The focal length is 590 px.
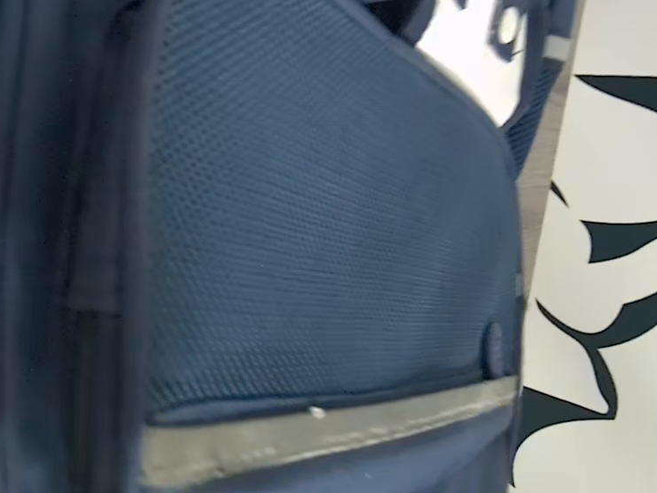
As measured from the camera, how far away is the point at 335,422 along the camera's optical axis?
154mm

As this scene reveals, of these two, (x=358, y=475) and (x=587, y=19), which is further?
(x=587, y=19)

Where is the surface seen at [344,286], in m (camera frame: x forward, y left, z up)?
(0.161, -0.002, -0.010)

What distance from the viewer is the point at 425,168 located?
0.192m

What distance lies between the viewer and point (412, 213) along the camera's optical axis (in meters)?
0.190

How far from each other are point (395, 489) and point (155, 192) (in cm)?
12.3

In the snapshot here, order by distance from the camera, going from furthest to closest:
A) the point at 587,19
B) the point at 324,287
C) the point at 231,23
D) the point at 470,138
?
1. the point at 587,19
2. the point at 470,138
3. the point at 324,287
4. the point at 231,23

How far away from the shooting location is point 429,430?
8.06 inches

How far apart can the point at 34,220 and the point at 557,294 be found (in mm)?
720

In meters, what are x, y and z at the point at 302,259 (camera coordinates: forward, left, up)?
(0.144, 0.008, -0.003)

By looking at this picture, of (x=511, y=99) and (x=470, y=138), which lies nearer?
(x=470, y=138)

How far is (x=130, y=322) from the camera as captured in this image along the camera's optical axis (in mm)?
98

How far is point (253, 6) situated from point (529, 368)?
71.3 cm

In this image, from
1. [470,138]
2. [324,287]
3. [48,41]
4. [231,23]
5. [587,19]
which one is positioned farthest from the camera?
[587,19]

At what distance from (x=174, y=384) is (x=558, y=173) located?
27.45 inches

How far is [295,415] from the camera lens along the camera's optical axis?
140 millimetres

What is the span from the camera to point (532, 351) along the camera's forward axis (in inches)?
30.19

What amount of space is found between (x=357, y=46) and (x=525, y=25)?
0.489ft

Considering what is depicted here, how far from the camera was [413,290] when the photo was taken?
0.197 m

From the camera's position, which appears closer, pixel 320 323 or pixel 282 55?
pixel 282 55

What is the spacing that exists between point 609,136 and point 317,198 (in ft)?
2.119

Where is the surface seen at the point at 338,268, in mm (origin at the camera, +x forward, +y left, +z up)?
(158, -1, -5)

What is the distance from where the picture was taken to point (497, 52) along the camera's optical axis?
25.8 cm
